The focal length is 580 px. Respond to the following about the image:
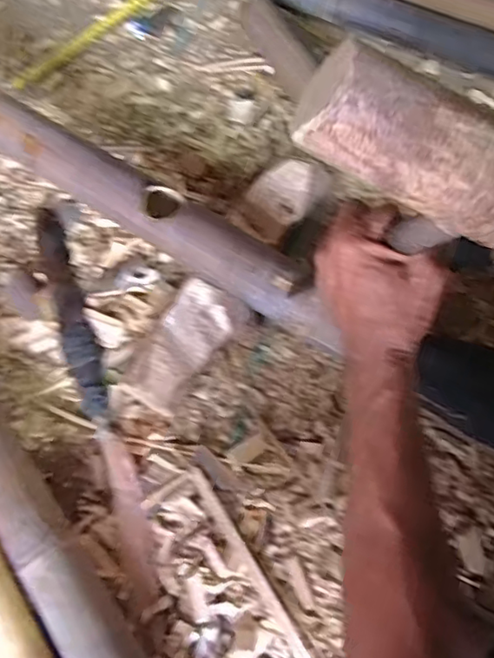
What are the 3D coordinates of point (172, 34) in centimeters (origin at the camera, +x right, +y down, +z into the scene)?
(-10.6, -42.2, 76.7)

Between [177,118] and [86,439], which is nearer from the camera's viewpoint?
[86,439]

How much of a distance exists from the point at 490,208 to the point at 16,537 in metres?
0.505

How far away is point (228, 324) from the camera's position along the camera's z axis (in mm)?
626

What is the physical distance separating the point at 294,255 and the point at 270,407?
0.172 m

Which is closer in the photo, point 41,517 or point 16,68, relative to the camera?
point 41,517

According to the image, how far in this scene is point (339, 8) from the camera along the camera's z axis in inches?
28.55

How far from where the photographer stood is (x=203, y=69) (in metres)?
0.752

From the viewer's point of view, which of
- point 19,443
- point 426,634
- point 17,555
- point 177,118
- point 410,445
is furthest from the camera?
point 177,118

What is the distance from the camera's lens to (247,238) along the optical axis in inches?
23.59

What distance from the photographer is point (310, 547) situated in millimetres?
614

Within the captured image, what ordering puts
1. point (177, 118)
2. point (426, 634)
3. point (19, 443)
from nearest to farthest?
1. point (426, 634)
2. point (19, 443)
3. point (177, 118)

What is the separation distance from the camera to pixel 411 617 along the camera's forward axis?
0.315 meters

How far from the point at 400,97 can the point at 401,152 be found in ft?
0.089

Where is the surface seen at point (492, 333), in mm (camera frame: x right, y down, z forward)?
(283, 1, 655)

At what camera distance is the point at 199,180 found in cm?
71.0

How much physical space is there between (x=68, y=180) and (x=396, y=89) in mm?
431

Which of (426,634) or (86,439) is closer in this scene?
(426,634)

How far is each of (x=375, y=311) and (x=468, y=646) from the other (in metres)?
0.191

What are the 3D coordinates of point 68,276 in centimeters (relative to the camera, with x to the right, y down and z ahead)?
(-20.7, -6.8, 68.2)

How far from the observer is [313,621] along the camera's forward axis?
23.52 inches

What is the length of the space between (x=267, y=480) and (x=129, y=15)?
648 mm

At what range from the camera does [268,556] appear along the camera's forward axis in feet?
2.008
